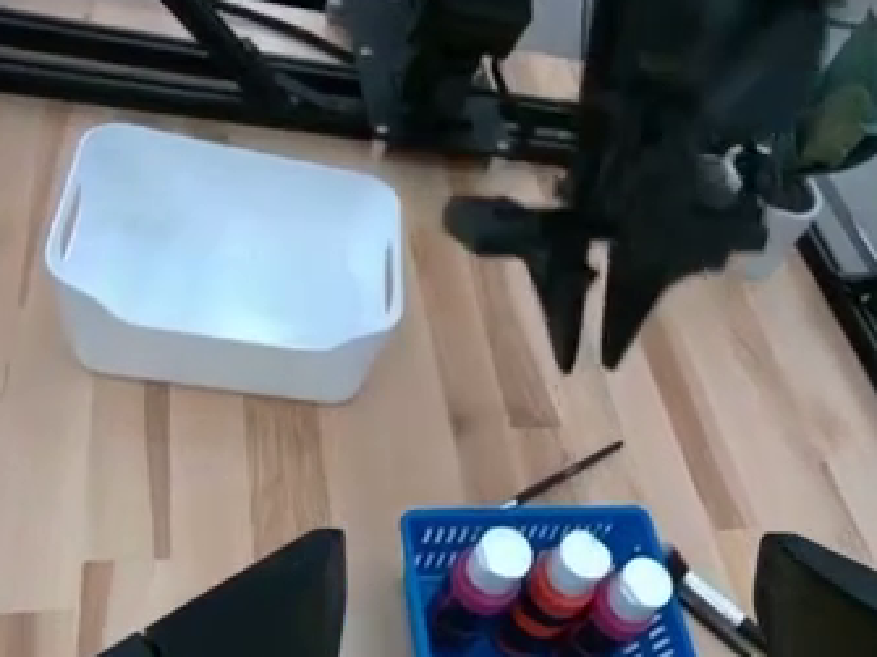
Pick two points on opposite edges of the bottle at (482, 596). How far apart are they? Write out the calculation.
Actual span: about 3.2 cm
Edge pixels: (454, 567), (500, 614)
Span in pixels = sqrt((500 - 454)^2 + (614 - 567)^2) = 66 px
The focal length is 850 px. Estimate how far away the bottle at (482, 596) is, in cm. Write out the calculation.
Depth = focal length * actual span / span in pixels = 850 * 3.2 / 66 = 41.2 cm
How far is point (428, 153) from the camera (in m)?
0.735
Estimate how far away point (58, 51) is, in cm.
65.1
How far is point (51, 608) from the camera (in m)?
0.426
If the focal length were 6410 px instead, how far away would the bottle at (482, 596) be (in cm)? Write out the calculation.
Depth = focal length * actual span / span in pixels = 6410 * 3.2 / 66 = 310.8 cm
